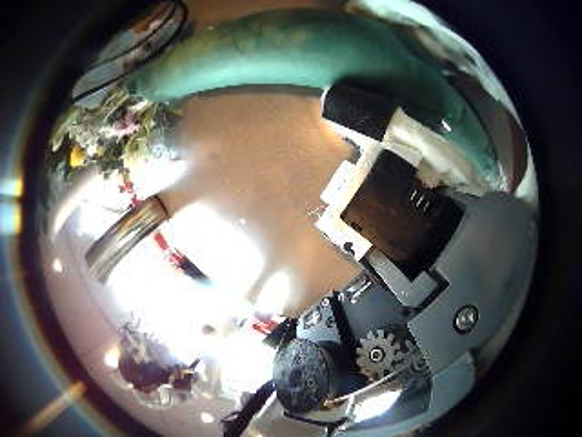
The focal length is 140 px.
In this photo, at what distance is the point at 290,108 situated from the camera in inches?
2.78

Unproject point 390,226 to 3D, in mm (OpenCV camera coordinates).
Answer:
(75, 8, 86)

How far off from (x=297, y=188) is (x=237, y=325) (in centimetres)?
61.5

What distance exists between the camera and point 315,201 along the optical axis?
0.101m

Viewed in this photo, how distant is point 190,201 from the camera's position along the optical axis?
19.6 centimetres

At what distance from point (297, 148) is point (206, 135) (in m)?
0.093

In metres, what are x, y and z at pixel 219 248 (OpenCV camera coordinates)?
(-0.130, 0.064, 0.245)

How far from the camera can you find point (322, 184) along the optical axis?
0.091m

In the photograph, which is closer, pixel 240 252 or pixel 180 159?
pixel 180 159

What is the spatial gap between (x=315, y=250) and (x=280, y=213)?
0.049m

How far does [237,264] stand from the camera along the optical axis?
24.9 cm

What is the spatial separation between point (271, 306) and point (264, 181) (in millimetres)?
356

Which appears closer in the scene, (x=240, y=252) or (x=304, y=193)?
(x=304, y=193)

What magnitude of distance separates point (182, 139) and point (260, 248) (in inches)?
6.61

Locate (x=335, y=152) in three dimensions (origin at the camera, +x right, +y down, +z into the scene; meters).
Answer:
(0.029, -0.038, 0.075)

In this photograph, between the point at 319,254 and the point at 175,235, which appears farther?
the point at 175,235

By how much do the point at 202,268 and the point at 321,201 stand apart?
552mm

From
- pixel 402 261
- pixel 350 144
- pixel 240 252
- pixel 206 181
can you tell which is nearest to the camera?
pixel 350 144

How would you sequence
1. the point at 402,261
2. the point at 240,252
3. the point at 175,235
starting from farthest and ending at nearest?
the point at 175,235, the point at 240,252, the point at 402,261

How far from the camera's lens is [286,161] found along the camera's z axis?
0.093m

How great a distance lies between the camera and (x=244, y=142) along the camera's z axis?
9.8cm

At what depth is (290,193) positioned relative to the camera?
0.107m

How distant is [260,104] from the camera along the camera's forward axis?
0.247 feet
